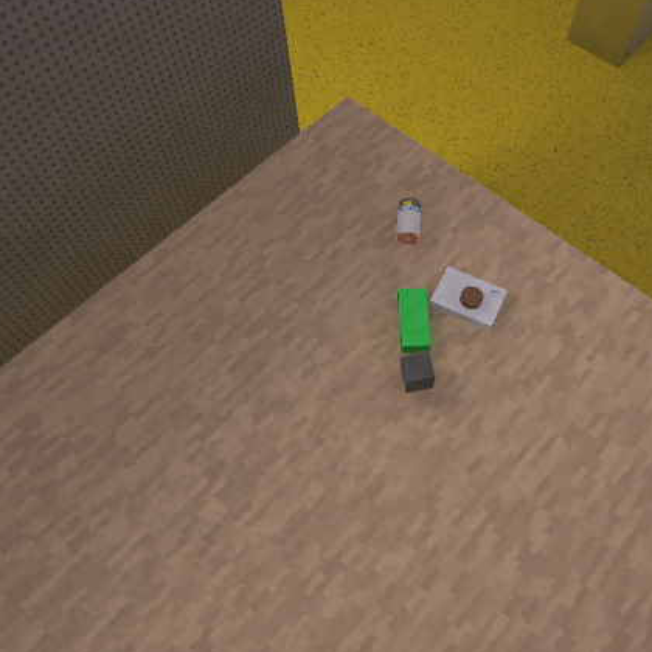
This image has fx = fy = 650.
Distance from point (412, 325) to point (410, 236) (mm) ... 139 mm
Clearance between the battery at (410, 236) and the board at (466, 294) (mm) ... 59 mm
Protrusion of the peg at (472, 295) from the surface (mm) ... 10 mm
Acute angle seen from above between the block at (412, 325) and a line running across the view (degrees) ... 90 deg
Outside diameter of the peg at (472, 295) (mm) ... 31 mm
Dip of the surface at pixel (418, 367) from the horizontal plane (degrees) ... 0 deg
